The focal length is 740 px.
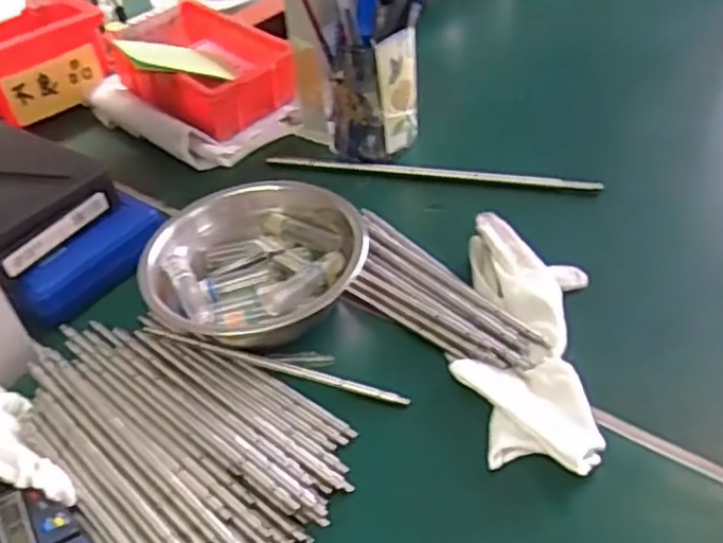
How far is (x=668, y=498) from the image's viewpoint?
0.328 metres

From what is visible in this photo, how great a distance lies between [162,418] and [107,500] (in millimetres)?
47

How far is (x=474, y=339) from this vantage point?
403 mm

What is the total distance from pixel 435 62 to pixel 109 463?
22.24 inches

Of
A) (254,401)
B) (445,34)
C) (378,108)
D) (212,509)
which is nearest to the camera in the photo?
(212,509)

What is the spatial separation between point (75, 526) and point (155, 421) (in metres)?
0.060

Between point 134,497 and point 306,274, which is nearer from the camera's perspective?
point 134,497

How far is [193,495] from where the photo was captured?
0.348 m

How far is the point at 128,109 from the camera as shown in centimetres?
60.9

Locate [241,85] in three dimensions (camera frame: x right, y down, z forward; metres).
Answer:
(-0.093, -0.144, 0.571)

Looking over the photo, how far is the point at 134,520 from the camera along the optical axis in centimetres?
34.6

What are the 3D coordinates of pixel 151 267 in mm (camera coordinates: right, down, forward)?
(-123, -2, 429)

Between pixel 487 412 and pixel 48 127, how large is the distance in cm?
49.2

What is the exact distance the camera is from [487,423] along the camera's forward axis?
0.371m

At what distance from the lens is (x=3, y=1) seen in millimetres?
902

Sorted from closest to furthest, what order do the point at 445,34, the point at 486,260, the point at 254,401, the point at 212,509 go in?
the point at 212,509 → the point at 254,401 → the point at 486,260 → the point at 445,34

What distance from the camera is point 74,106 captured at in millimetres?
655

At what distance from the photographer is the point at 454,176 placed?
20.91 inches

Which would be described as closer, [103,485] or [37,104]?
[103,485]

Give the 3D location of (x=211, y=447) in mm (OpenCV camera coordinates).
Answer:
(-74, 87, 364)

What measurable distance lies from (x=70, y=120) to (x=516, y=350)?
47.0cm

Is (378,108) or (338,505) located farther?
(378,108)

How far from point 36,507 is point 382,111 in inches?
13.16
